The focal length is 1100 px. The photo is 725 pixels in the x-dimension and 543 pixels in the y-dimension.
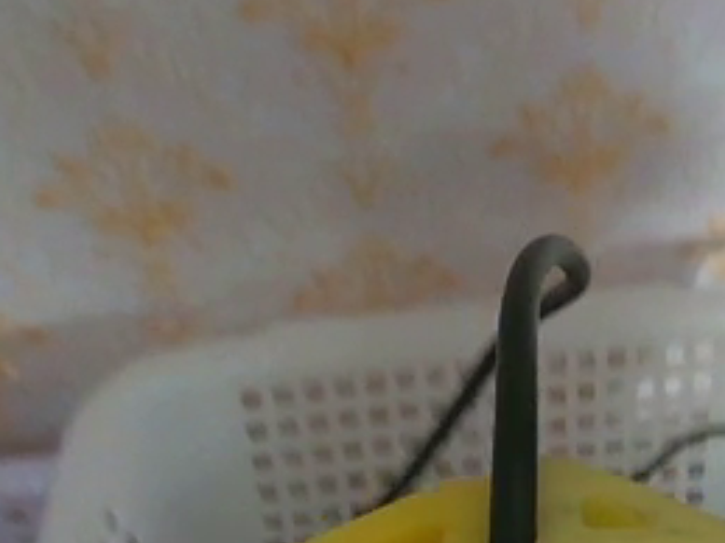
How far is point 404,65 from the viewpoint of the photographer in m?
0.329

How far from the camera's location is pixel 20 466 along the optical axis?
0.387 m

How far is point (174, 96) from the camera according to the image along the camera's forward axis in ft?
1.089

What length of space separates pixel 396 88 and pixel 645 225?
113 mm

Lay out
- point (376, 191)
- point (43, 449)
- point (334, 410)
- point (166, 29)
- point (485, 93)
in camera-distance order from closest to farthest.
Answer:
point (166, 29) < point (485, 93) < point (376, 191) < point (334, 410) < point (43, 449)

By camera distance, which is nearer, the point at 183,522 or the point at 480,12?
the point at 480,12

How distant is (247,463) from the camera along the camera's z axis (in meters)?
0.401

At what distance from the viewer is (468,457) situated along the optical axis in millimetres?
409

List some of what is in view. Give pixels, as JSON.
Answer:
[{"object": "single black cable", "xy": [519, 370]}]

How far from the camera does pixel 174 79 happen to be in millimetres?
328

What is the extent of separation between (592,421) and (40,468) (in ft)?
0.611

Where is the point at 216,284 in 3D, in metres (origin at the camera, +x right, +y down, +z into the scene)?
(-0.049, 0.003, 0.393)

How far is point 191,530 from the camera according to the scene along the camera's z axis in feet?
1.293

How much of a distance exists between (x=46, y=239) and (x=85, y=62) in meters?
0.073

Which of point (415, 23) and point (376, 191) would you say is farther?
point (376, 191)

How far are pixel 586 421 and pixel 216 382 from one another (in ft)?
0.425

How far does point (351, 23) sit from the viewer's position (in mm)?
317

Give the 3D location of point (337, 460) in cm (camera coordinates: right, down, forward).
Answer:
(-0.7, 6.5, 40.4)
